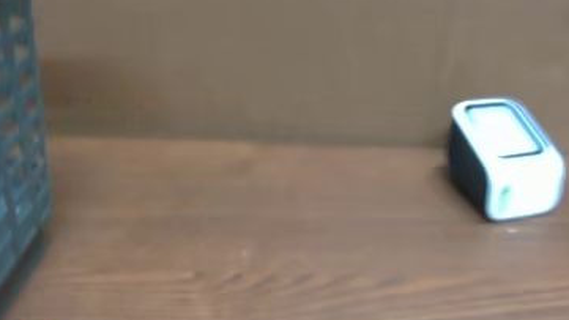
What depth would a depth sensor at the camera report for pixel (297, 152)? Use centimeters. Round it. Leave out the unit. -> 65
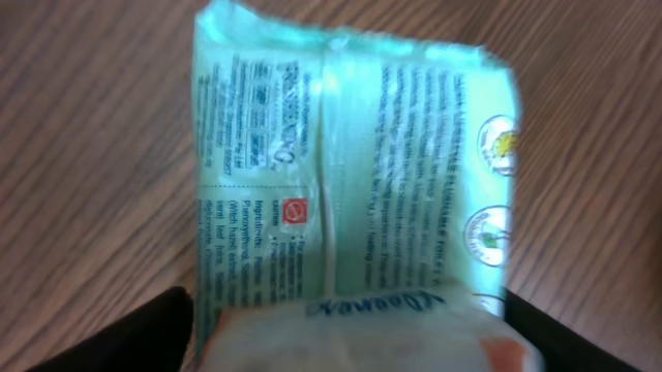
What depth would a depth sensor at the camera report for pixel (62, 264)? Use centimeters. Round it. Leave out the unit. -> 16
